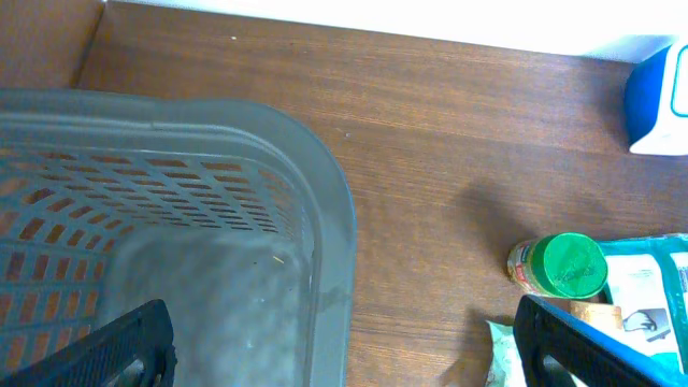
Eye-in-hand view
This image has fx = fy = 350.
The distance between the lens and the spot at <526, 370> is 0.09 m.
The camera is separated from the spot at <410, 101> by 0.49 m.
Looking through the camera, the spot at <627, 182> is about 0.46 m away.
The estimated distance from the spot at <627, 182> to the spot at <334, 135> is 0.40 m.
The spot at <628, 219> lies at roughly 0.45 m from the camera.
